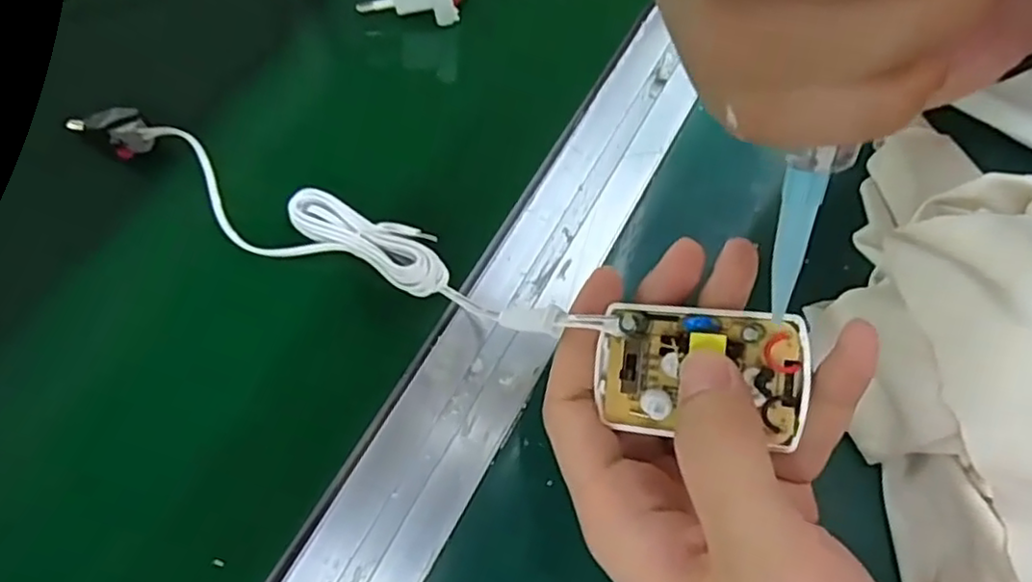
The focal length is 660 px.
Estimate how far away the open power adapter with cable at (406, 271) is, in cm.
24.5
